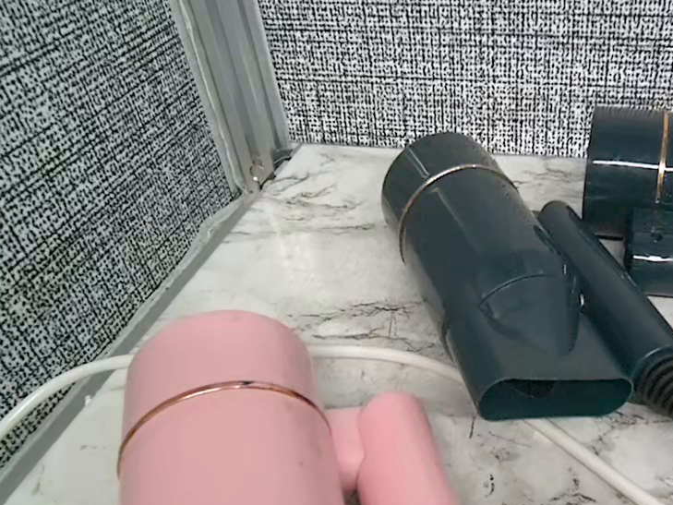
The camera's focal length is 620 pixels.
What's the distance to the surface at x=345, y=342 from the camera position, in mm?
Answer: 311 mm.
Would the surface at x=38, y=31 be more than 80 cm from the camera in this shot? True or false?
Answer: False.
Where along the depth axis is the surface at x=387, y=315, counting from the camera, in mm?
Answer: 320 mm.
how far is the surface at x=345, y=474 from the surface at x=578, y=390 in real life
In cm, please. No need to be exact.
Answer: 9 cm.
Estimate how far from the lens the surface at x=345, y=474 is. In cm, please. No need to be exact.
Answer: 21 cm.
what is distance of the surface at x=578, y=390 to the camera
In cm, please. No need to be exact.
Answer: 22 cm.
